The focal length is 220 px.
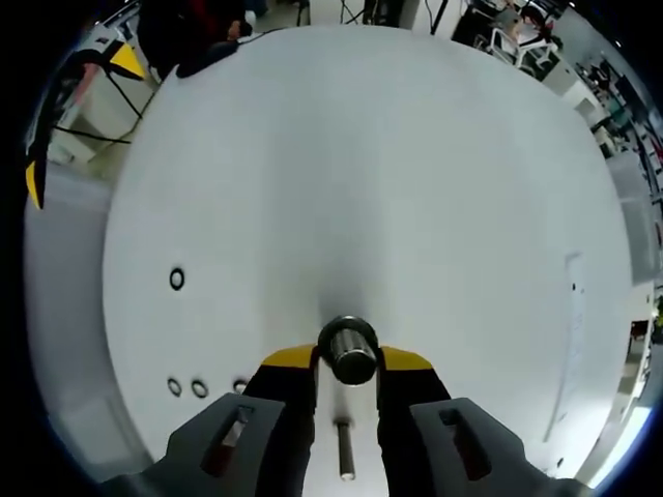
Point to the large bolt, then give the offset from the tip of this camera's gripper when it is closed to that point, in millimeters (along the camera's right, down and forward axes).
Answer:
(349, 351), offset (0, -23, -44)

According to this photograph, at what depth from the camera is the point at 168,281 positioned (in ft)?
0.49

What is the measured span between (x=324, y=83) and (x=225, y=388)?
0.31 meters

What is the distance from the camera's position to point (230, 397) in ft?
0.19

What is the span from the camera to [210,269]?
151 millimetres

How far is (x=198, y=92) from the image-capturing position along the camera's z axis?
18.9 centimetres

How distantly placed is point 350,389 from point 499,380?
0.463 ft

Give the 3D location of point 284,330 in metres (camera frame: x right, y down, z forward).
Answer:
(-0.038, 0.054, 0.145)

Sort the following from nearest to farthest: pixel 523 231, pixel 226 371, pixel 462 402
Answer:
pixel 462 402 → pixel 226 371 → pixel 523 231

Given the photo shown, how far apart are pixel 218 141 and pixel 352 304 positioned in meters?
0.20

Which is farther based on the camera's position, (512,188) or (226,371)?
(512,188)

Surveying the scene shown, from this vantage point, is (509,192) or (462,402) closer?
(462,402)

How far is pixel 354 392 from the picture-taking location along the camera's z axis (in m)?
0.14

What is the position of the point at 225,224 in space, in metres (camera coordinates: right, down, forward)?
(-0.090, -0.023, 0.157)

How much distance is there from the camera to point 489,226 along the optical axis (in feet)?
0.53

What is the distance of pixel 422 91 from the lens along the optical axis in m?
0.19

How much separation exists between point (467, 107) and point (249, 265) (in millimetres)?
290

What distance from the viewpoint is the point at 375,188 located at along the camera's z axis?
0.537 feet
